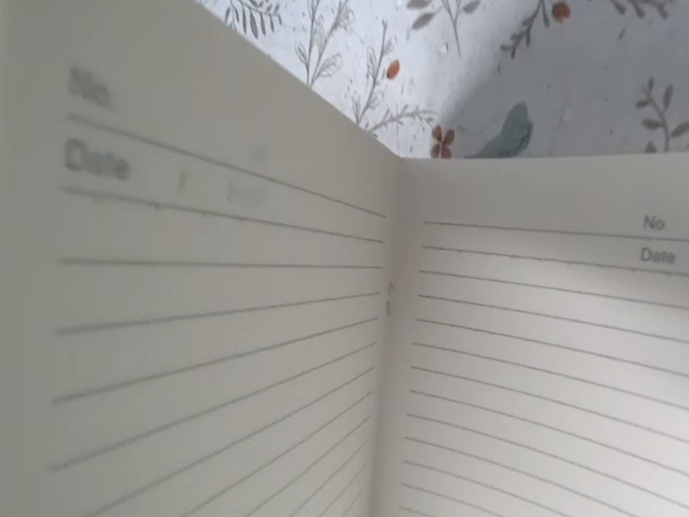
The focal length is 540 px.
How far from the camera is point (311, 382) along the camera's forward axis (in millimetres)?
143

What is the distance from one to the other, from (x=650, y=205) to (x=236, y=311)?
10.5 centimetres

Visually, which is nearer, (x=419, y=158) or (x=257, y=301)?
(x=257, y=301)

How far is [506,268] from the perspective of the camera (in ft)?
0.54

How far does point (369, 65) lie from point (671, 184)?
0.14m

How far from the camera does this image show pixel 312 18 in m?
0.26

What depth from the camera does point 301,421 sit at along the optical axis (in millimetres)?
140

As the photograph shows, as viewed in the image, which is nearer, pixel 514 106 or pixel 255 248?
pixel 255 248

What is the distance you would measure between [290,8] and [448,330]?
0.558 ft

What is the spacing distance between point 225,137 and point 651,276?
0.349ft

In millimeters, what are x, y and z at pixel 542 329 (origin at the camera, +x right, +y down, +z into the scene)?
(60, 20, 153)

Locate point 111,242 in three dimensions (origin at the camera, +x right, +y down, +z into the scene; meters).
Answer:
(-0.030, -0.002, 0.083)

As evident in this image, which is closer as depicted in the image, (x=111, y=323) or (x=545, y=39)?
(x=111, y=323)

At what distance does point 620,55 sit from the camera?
5.40 inches

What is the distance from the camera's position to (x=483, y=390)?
0.556 ft

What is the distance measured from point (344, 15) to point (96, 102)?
0.18 metres

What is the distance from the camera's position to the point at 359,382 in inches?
6.91

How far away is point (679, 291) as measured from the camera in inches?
4.84

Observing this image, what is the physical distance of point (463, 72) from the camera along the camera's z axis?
0.607 ft

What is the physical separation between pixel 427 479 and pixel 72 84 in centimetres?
15.6

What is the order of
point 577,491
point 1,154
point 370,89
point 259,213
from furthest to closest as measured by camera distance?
point 370,89 > point 577,491 > point 259,213 > point 1,154

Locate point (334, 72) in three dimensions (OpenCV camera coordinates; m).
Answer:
(-0.002, -0.075, 0.247)

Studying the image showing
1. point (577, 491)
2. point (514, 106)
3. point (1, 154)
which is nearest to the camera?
point (1, 154)
